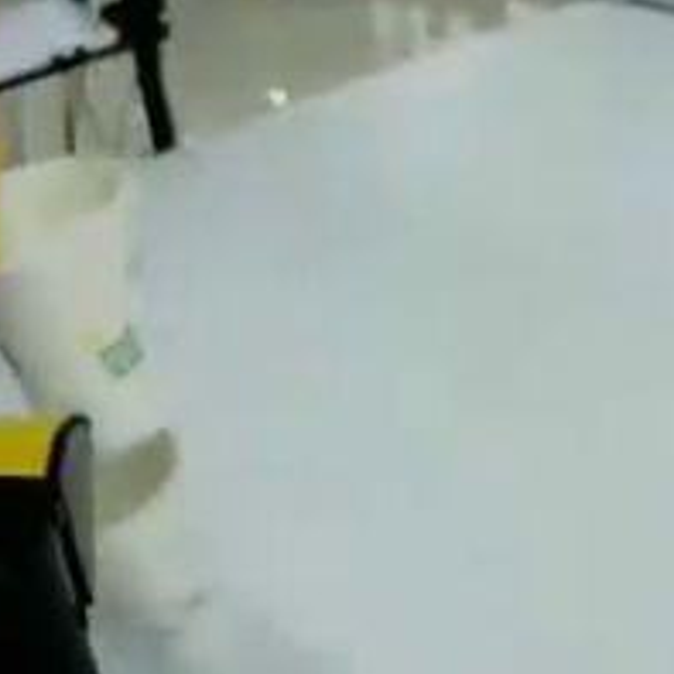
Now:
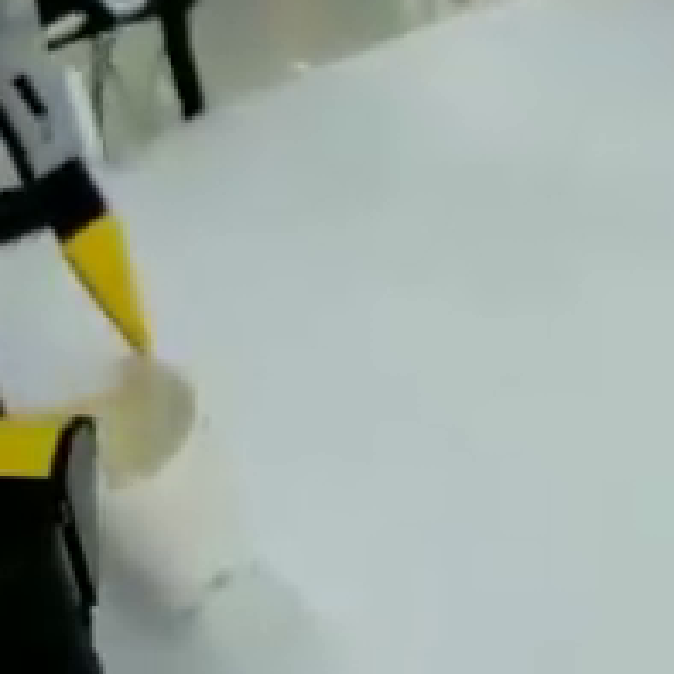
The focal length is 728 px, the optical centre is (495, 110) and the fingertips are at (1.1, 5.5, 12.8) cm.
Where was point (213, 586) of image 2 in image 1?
[193, 604]
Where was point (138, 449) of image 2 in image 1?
[111, 495]
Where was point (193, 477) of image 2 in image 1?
[167, 510]
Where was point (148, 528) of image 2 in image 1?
[124, 552]
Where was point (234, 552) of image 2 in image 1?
[206, 571]
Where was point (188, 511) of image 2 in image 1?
[161, 535]
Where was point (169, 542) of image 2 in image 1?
[144, 562]
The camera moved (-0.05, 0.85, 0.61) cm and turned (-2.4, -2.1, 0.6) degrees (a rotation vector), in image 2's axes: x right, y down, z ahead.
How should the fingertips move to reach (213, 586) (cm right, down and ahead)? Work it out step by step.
Match in image 1: (193, 604)
Lens distortion: too large to triangulate
Estimated depth ≈ 23.5 cm
Right of the camera ≈ -11.6 cm
Down from the camera ≈ 19.6 cm
Offset = (right, down, depth) - fingertips = (-11.6, 19.6, 23.5) - (1.1, 5.5, 12.8) = (-12.7, 14.1, 10.7) cm
Would closing now pinch that exact spot? no
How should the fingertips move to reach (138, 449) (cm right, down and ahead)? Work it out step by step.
Match in image 1: (111, 495)
Lens distortion: too large to triangulate
Estimated depth ≈ 22.0 cm
Right of the camera ≈ -13.0 cm
Down from the camera ≈ 12.3 cm
Offset = (right, down, depth) - fingertips = (-13.0, 12.3, 22.0) - (1.1, 5.5, 12.8) = (-14.1, 6.8, 9.2) cm
Would closing now pinch that exact spot? no
